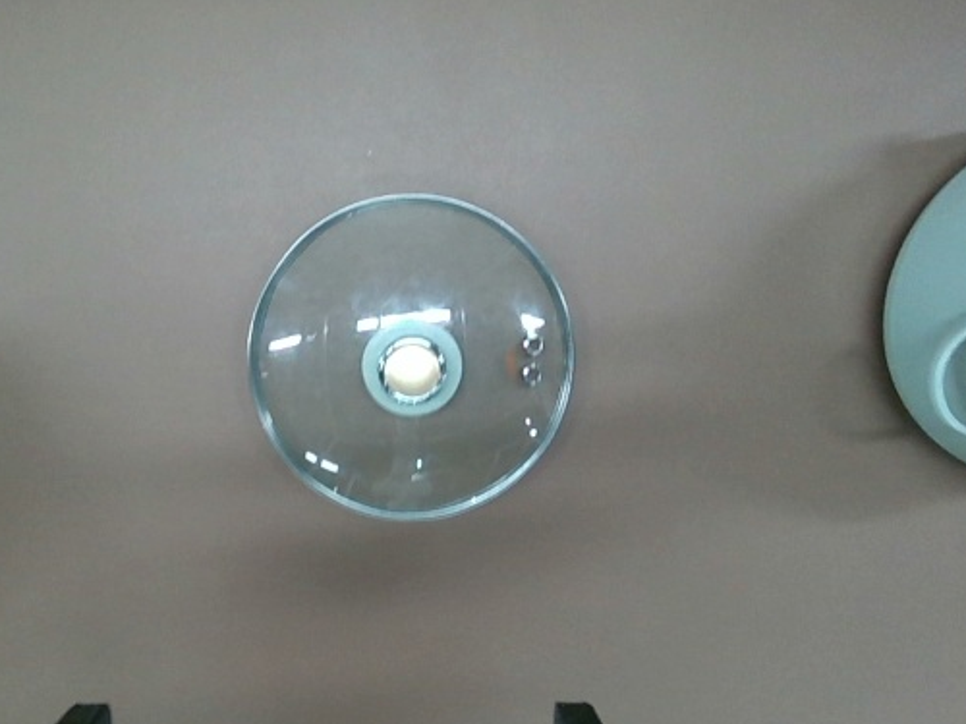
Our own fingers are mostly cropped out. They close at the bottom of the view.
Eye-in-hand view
1. The lid @ (x=412, y=342) within 500 mm of the fingers' ends?
A) Yes
B) No
A
